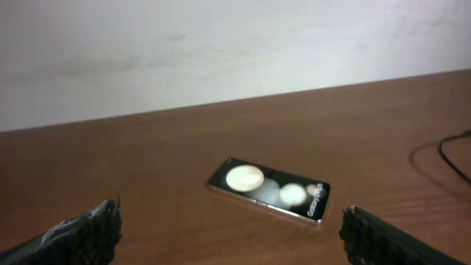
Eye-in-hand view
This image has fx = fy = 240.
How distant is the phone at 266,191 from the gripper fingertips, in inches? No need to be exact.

10 in

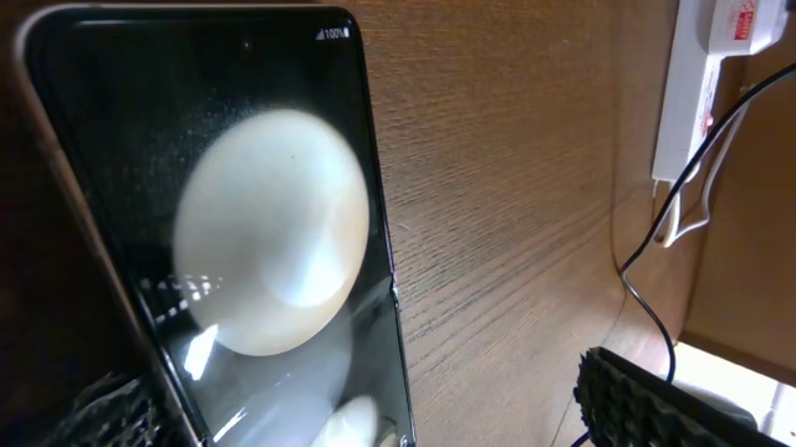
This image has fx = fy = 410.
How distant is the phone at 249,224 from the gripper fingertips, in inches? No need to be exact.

2 in

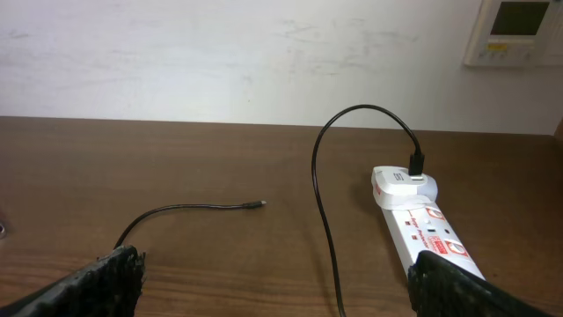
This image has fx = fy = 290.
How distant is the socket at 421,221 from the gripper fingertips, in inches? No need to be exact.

11 in

